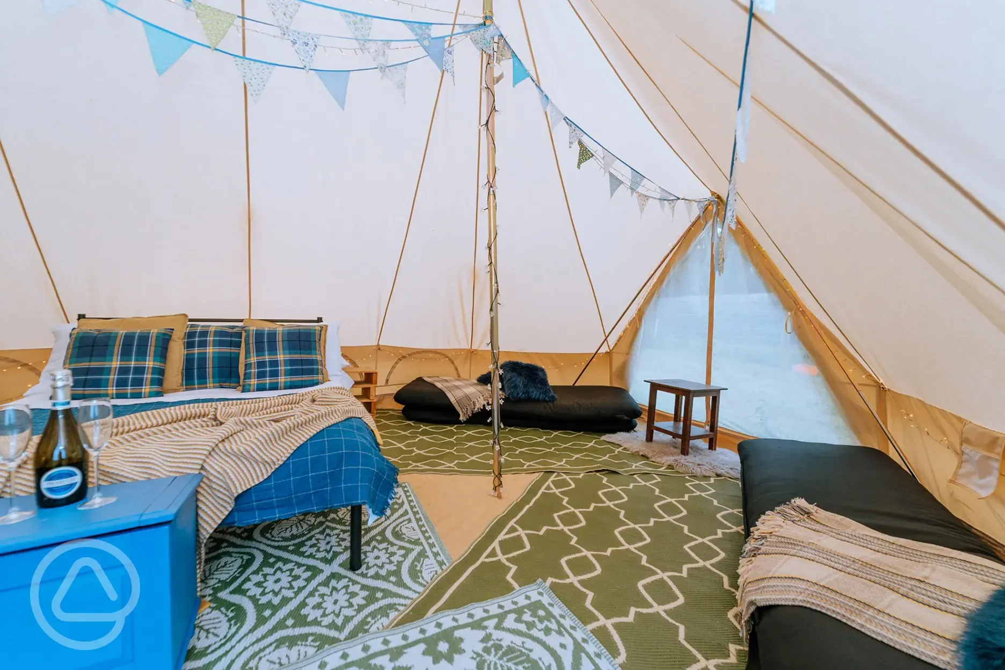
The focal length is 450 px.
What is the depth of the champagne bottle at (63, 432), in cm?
118.1
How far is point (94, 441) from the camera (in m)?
1.199
